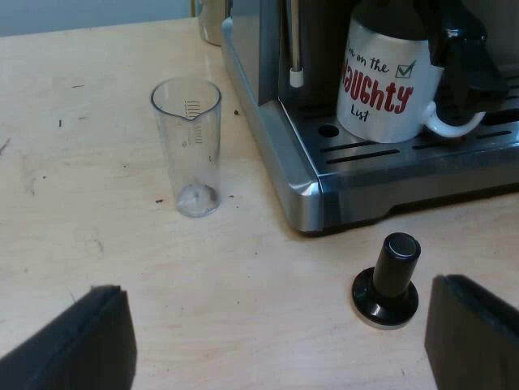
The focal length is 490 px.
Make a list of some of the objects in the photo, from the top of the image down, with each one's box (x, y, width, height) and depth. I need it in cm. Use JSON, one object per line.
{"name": "silver espresso machine", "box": [222, 0, 297, 234], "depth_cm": 43.5}
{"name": "white mug", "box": [337, 19, 148, 124], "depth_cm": 37.8}
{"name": "clear plastic measuring cup", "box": [151, 77, 70, 140], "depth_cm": 39.4}
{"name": "black coffee tamper", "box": [352, 232, 69, 97], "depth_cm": 35.2}

